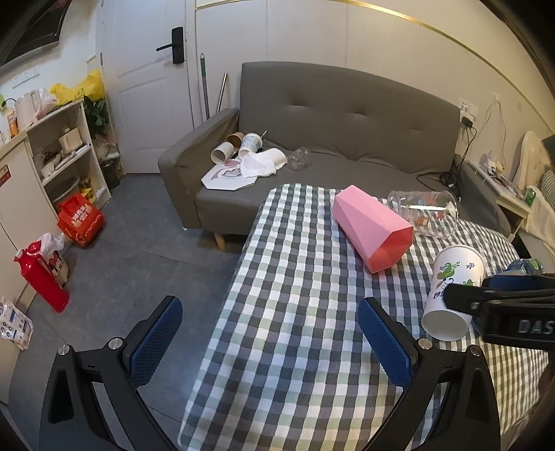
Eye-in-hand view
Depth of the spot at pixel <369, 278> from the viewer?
Depth: 0.194 m.

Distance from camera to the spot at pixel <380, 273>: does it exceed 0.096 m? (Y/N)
Y.

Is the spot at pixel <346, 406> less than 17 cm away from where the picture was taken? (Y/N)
Y.

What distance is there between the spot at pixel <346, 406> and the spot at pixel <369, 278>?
I'd say 0.126 m.

